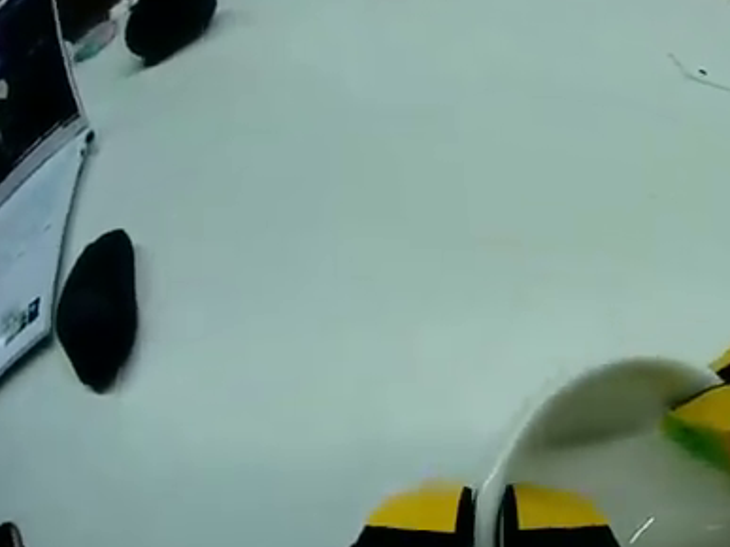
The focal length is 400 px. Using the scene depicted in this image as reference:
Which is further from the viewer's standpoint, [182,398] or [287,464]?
[182,398]

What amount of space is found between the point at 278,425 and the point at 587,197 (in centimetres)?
21.1

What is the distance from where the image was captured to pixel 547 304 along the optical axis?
17.9 cm

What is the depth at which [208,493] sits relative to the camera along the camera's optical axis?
162 millimetres

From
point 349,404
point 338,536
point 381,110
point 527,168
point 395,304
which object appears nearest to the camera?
point 338,536

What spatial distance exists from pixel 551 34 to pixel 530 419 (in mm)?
387

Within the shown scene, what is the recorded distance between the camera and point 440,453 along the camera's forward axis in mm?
154

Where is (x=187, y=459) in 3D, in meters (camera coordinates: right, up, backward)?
(-0.096, -0.087, -0.172)

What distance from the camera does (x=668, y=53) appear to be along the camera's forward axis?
0.300 metres

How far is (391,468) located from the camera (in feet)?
0.509

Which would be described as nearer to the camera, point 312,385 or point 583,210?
point 312,385

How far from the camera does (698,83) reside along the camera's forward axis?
0.880 feet

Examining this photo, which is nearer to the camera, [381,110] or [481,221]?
[481,221]

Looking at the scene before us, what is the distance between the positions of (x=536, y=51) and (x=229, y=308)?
1.070 feet

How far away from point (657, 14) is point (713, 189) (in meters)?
0.390

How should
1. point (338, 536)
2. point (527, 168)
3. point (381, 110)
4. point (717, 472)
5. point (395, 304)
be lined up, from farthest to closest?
1. point (381, 110)
2. point (527, 168)
3. point (395, 304)
4. point (338, 536)
5. point (717, 472)

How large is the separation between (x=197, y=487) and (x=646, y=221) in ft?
0.946

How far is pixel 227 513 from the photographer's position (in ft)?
0.512

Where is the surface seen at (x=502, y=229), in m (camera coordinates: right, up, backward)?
(0.073, 0.025, -0.205)

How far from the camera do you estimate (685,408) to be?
8.7 cm

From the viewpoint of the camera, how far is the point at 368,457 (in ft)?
0.522

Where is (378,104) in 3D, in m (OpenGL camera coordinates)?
(0.004, 0.124, -0.277)

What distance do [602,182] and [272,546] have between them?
0.272 meters
